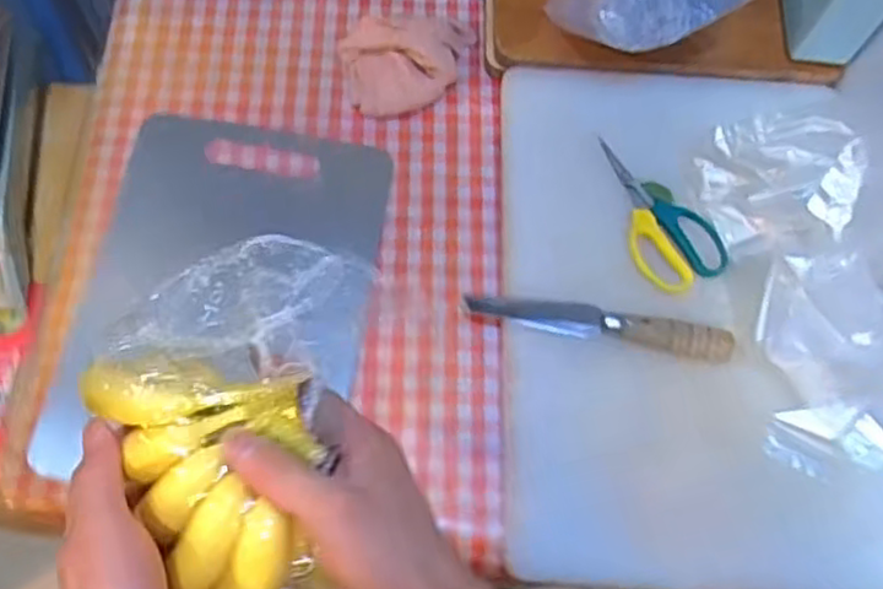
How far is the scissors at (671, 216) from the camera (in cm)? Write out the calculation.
Edges: (603, 152), (727, 248)
Physical size across the line of sight ≈ 13.2 cm
Size in pixels = √((727 − 603)² + (248 − 152)²) = 157 px
Focal length ≈ 820 px
Distance = focal length × physical size ÷ size in pixels = 820 × 13.2 ÷ 157 = 68.9 cm
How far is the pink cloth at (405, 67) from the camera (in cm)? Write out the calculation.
Edges: (338, 43), (472, 43)
Physical size across the line of sight ≈ 12.6 cm
Size in pixels = 472 − 338 = 134 px
Distance = focal length × physical size ÷ size in pixels = 820 × 12.6 ÷ 134 = 77.1 cm
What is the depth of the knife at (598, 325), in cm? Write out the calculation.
Edges: (462, 298), (735, 349)
Physical size across the line of sight ≈ 22.0 cm
Size in pixels = √((735 − 462)² + (349 − 298)²) = 278 px
Distance = focal length × physical size ÷ size in pixels = 820 × 22.0 ÷ 278 = 64.9 cm
